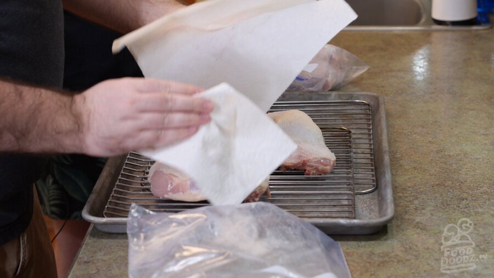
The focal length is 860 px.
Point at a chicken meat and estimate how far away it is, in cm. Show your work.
Position in the image: (186, 185)
Edge pixels: (147, 179), (268, 195)
Span in pixels = sqrt((268 - 147)**2 + (195 - 179)**2) = 122 px
Real span ~ 17.4 cm
Distance from the camera = focal length * real span / span in pixels = 860 * 17.4 / 122 = 122.7 cm
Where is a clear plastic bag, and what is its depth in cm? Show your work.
Position in the image: (329, 71)
Edge pixels: (286, 89), (361, 60)
Span in pixels = sqrt((361 - 286)**2 + (89 - 60)**2) = 80 px
Real span ~ 14.5 cm
Distance from the camera = focal length * real span / span in pixels = 860 * 14.5 / 80 = 155.9 cm
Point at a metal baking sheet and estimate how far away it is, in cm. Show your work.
Position in the image: (365, 176)
Edge pixels: (89, 200), (387, 156)
Span in pixels = sqrt((387 - 89)**2 + (200 - 156)**2) = 301 px
Real span ~ 44.4 cm
Distance from the camera = focal length * real span / span in pixels = 860 * 44.4 / 301 = 126.9 cm
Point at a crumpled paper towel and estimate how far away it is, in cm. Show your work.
Position in the image: (229, 148)
Edge pixels: (179, 169), (276, 125)
Span in pixels = sqrt((276 - 179)**2 + (169 - 125)**2) = 107 px
Real span ~ 13.6 cm
Distance from the camera = focal length * real span / span in pixels = 860 * 13.6 / 107 = 109.3 cm
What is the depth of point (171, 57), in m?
1.180
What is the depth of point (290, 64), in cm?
120.3
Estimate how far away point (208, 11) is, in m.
1.171
